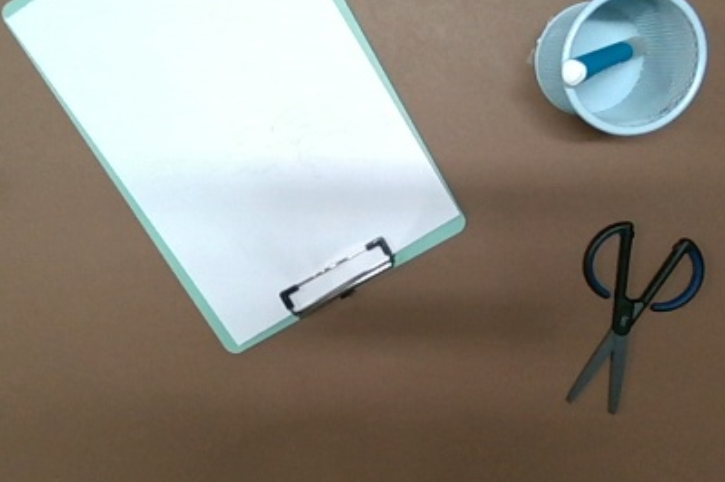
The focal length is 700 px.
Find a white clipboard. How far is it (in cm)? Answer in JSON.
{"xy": [200, 46], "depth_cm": 51.2}
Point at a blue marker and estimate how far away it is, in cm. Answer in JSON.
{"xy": [582, 67], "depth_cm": 41.0}
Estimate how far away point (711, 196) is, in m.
0.550
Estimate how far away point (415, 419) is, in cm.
59.7
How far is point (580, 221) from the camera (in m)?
0.553
